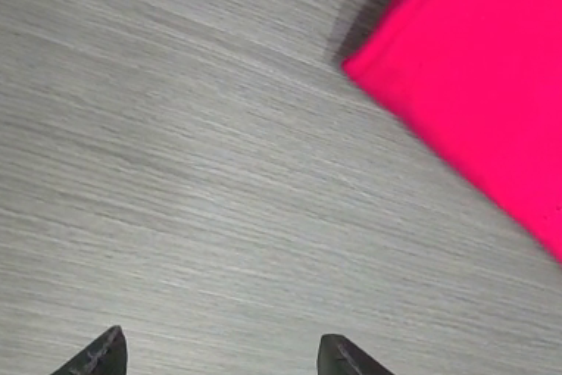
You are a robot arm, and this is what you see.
Question: How far forward is the red cloth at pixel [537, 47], measured from the fingertips along where the gripper points? Answer in m. Just the number.
Answer: 0.191

Question: how much do we shift the wrist sideways to center the fingers on the red cloth
Answer in m.
Answer: right by 0.157

